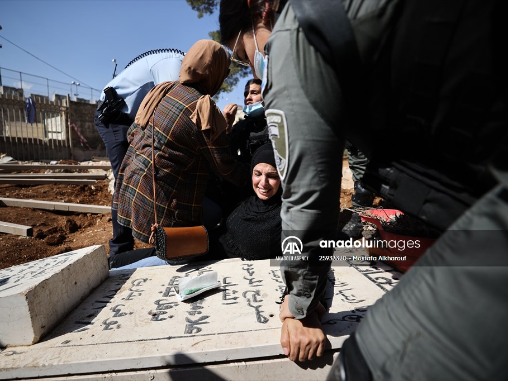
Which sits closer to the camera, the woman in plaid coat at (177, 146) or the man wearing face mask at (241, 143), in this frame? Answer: the woman in plaid coat
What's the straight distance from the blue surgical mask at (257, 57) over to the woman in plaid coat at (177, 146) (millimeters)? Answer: 737 millimetres
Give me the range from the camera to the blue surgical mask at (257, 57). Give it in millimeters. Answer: 1068 millimetres
